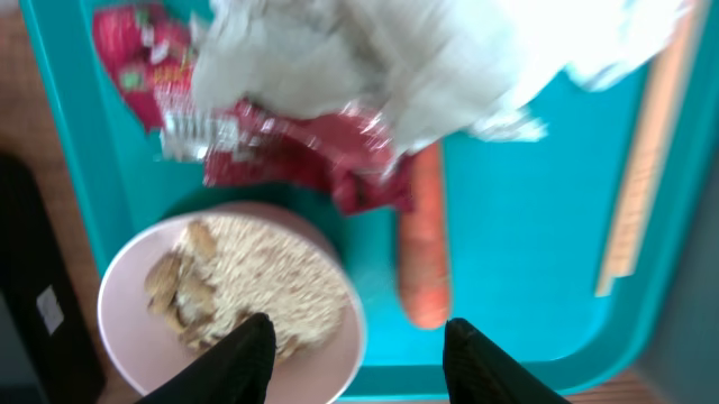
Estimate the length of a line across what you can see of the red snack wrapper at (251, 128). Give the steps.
Physical span ≈ 13.5 cm
Edges: (97, 53), (410, 206)
Apparent span = √((410 − 97)² + (206 − 53)²) = 348 px
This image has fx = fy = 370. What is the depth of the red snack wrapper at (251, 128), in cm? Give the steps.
Depth = focal length × physical span / apparent span = 370 × 13.5 / 348 = 14.4 cm
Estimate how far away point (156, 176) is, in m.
0.19
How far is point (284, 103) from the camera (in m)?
0.13
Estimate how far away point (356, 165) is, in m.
0.15
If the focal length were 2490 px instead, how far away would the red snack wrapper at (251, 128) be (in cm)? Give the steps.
Depth = focal length × physical span / apparent span = 2490 × 13.5 / 348 = 96.6 cm
